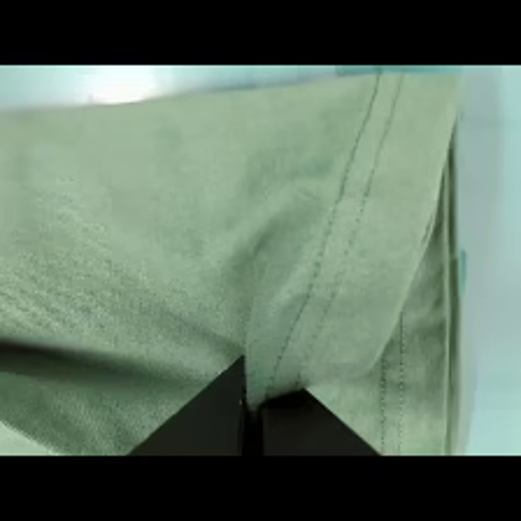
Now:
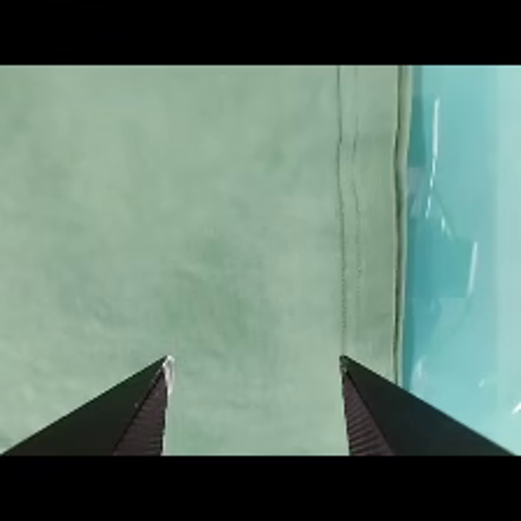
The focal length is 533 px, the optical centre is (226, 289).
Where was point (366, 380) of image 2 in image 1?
on the gripper
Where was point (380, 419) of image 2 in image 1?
on the gripper
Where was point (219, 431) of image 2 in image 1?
out of view
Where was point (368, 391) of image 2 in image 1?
on the gripper
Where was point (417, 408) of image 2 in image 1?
on the gripper
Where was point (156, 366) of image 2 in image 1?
on the gripper
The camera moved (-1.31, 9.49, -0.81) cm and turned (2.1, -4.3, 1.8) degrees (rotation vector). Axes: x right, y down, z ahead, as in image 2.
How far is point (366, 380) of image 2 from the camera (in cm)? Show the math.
Match in image 1: it moves with the camera, so can't triangulate
Depth ≈ 14.6 cm
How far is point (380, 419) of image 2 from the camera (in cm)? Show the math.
Match in image 1: it moves with the camera, so can't triangulate
Depth ≈ 13.0 cm
